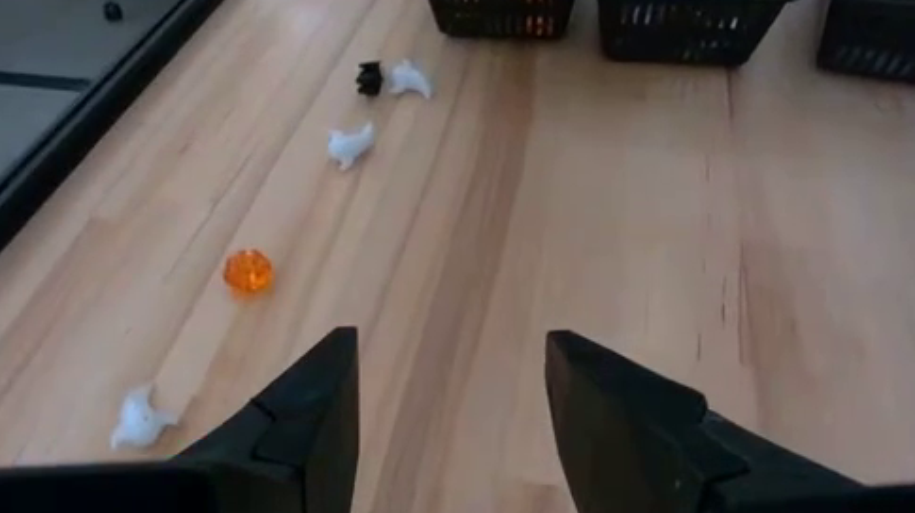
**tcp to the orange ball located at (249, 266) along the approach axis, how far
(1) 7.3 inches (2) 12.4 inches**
1

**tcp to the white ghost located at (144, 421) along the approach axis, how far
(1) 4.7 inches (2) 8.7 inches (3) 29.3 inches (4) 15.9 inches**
1

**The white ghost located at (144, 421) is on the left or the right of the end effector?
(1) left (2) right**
1

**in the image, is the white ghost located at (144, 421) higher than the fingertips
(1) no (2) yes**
1

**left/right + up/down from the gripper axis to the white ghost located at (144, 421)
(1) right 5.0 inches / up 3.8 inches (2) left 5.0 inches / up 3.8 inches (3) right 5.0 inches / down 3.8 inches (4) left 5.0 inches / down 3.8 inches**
4

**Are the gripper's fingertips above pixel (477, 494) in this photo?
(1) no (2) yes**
2

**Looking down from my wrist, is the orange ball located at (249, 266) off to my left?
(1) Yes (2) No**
1

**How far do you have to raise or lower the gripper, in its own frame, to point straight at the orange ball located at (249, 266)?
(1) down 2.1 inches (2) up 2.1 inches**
1

